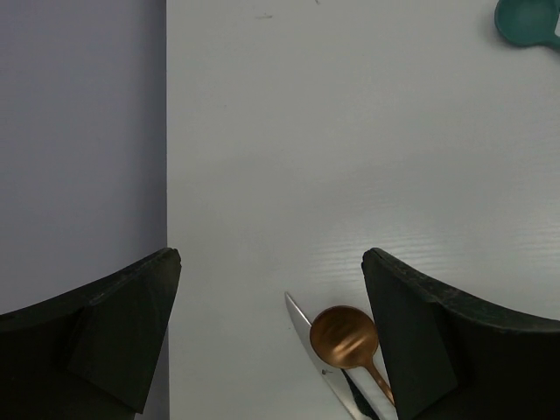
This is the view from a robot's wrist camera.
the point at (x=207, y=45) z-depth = 37cm
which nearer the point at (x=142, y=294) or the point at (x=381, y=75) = the point at (x=142, y=294)
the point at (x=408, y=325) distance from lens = 10cm
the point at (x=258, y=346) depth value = 29cm
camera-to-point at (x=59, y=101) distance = 41cm
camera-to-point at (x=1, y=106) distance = 46cm
